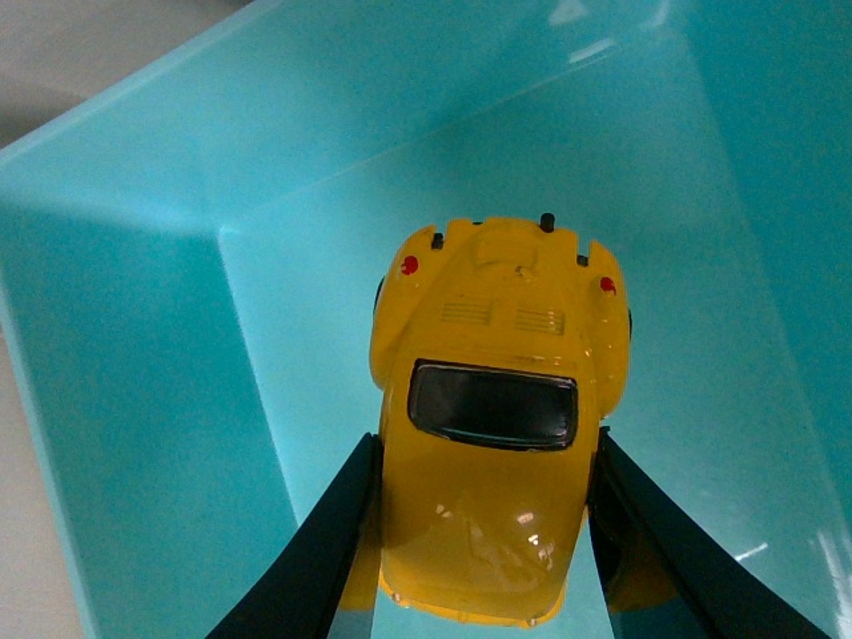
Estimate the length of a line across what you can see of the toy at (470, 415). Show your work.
Actual span ≈ 3.4 cm
Endpoints: (382, 409), (598, 425)
Apparent span = √((598 − 382)² + (425 − 409)²) = 217 px
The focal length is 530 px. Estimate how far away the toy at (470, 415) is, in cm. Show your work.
Distance from the camera = focal length × actual span / apparent span = 530 × 3.4 / 217 = 8.3 cm
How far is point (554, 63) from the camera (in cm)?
20.1
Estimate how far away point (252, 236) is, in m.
0.257
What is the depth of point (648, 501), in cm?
7.8
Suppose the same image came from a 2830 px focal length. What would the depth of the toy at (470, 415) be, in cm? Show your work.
Distance from the camera = focal length × actual span / apparent span = 2830 × 3.4 / 217 = 44.3 cm
